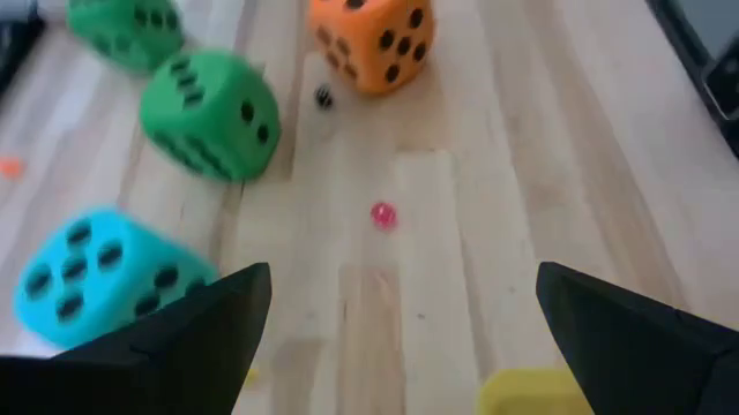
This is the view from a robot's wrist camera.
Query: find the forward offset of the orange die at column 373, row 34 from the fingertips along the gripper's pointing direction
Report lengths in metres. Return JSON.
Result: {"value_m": 0.214}
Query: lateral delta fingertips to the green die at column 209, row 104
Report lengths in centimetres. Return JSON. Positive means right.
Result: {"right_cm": -12.7}
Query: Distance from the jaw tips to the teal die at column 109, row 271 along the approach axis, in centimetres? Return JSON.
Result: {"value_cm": 9.1}
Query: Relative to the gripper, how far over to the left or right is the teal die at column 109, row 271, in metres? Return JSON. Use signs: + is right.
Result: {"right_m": -0.162}
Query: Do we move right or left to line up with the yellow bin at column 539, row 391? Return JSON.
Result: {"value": "right"}
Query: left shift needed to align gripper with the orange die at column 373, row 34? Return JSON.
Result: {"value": true}
